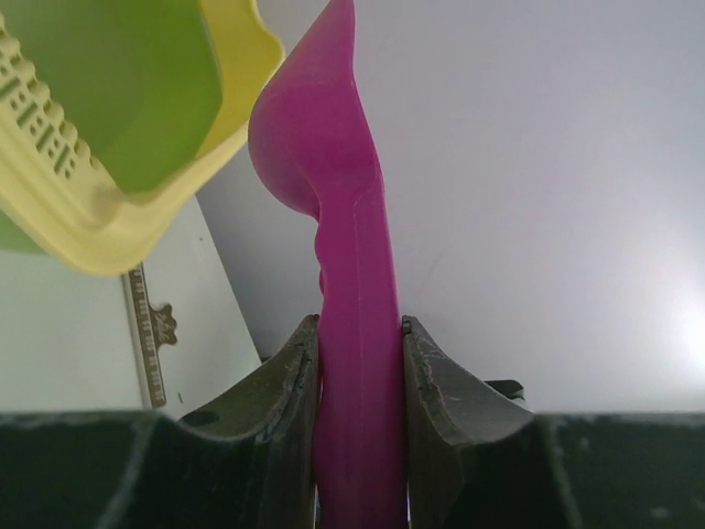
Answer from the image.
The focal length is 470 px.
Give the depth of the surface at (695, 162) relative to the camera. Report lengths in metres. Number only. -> 0.627
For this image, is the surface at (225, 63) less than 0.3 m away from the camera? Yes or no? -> no
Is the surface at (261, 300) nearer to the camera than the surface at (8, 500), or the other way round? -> surface at (8, 500)
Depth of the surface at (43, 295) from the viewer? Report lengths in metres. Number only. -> 0.337
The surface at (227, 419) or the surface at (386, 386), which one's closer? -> surface at (227, 419)
